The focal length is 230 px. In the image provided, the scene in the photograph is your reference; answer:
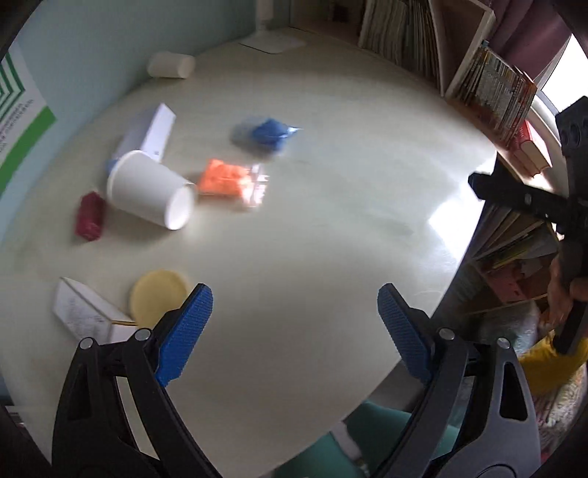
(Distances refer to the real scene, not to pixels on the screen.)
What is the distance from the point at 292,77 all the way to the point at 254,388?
0.46 m

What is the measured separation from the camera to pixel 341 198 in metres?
0.24

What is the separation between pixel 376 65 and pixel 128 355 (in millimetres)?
606

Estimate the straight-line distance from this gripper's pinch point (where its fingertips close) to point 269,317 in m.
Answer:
0.08

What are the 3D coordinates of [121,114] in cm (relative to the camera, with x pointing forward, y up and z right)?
(30.5, 23.3, -34.4)

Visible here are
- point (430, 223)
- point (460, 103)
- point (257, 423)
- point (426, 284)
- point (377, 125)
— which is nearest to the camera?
point (257, 423)

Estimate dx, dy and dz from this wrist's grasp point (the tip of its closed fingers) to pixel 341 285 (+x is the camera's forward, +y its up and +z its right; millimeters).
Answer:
(75, -15, 45)

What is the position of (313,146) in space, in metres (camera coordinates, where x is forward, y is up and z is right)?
(0.272, 0.108, 0.024)

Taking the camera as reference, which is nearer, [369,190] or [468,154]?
[369,190]

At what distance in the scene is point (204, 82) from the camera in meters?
0.34

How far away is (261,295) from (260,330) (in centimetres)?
3.2

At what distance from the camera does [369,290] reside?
204 millimetres

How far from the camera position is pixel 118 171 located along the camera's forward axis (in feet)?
0.59

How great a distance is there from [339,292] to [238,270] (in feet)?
0.32

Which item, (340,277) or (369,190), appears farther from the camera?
(369,190)

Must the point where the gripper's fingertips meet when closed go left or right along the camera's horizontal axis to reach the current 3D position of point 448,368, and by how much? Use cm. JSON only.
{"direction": "right", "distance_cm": 5.0}

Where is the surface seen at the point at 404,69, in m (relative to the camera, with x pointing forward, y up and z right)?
(0.404, 0.405, 0.274)

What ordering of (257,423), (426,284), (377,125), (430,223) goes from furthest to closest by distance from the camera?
(377,125), (430,223), (426,284), (257,423)

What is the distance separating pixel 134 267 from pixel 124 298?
0.118 feet

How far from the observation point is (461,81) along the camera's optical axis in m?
0.33

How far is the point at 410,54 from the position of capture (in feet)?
1.18

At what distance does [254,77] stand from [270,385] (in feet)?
1.50

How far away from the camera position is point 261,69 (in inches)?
13.98

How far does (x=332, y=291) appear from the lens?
203 mm

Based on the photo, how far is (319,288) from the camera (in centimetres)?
20.3

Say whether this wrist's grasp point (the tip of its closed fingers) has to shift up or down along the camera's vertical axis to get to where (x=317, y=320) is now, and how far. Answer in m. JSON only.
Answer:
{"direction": "down", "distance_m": 0.044}

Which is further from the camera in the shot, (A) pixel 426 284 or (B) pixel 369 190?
(B) pixel 369 190
